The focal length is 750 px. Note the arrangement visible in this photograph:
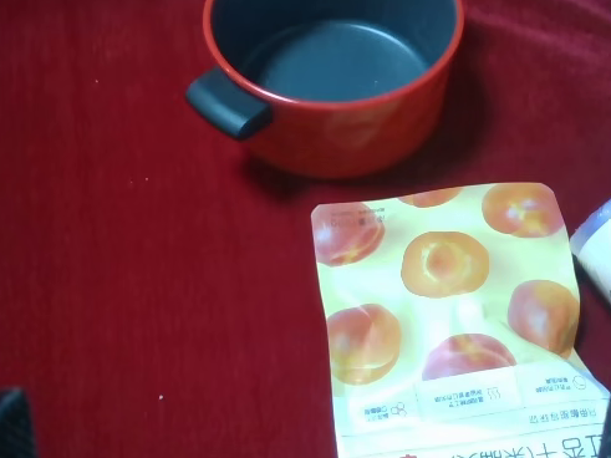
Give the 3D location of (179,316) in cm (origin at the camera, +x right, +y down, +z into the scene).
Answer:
(-6.9, 4.8, 41.4)

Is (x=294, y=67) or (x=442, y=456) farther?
(x=294, y=67)

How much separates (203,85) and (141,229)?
9.4 centimetres

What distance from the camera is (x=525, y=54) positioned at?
50.5cm

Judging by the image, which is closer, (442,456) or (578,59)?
(442,456)

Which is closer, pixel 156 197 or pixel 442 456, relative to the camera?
pixel 442 456

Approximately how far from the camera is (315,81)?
0.494m

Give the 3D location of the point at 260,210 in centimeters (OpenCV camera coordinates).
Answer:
(-2.7, -1.1, 44.9)

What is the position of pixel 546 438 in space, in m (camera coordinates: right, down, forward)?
(0.110, 0.095, 0.348)

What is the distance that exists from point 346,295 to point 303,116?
9.9 cm

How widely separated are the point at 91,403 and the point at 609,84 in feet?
1.197

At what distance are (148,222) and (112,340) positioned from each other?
0.077m

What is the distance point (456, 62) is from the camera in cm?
50.5

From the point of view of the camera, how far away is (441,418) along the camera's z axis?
360 mm

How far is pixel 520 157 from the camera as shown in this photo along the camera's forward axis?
458 mm

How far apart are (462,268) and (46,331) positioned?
22.8 centimetres

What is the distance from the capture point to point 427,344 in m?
0.381

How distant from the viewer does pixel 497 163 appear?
1.500ft

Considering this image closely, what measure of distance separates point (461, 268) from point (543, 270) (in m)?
0.041

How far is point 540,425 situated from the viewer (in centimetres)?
35.1

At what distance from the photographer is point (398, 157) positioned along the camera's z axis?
1.493 feet
